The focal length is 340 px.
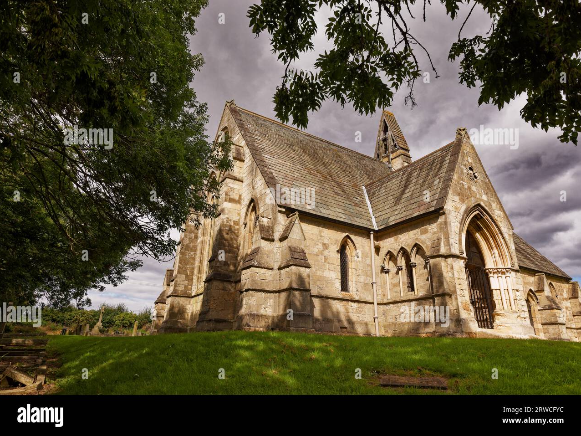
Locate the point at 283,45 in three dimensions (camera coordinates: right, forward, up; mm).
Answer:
(-96, 4887, 2509)

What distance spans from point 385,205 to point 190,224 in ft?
36.5

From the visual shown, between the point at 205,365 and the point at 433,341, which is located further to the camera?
the point at 433,341

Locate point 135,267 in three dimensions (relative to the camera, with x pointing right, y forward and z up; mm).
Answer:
(-7604, 16391, -2405)

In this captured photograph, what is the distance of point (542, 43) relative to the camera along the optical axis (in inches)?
138

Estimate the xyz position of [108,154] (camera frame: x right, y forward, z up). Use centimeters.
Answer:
(-433, 797, 152)

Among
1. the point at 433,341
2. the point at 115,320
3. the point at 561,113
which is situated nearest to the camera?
the point at 561,113

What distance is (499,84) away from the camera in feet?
13.7

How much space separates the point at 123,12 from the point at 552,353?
35.9 feet

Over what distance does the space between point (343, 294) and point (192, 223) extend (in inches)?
394

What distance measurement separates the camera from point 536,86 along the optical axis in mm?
4035

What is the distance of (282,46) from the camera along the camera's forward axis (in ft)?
16.1

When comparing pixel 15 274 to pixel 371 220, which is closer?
pixel 15 274

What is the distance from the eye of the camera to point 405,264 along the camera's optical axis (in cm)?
1531

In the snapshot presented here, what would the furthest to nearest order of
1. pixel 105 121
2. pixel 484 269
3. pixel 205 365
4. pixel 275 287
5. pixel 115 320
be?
pixel 115 320 → pixel 484 269 → pixel 275 287 → pixel 205 365 → pixel 105 121

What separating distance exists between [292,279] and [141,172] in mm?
6522

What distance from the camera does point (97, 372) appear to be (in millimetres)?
8133

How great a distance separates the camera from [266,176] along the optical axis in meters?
15.0

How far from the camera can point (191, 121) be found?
1306 centimetres

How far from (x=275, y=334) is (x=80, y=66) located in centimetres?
846

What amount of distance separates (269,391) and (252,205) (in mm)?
10960

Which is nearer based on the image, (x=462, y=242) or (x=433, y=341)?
(x=433, y=341)

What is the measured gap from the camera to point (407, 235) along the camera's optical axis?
15.1 m
